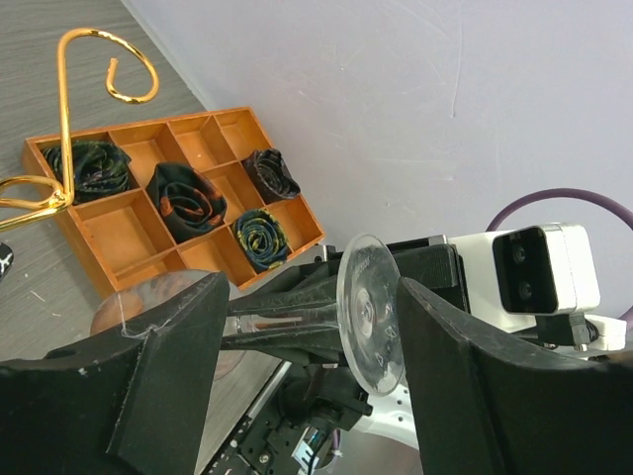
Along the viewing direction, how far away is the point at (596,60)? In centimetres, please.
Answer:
approx. 44.6 cm
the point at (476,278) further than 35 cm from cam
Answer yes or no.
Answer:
no
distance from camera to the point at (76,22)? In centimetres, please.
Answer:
approx. 55.2 cm
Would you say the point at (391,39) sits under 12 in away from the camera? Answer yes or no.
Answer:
no
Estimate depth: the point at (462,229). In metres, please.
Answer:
approx. 0.634 m
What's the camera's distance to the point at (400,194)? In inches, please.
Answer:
approx. 25.6 in
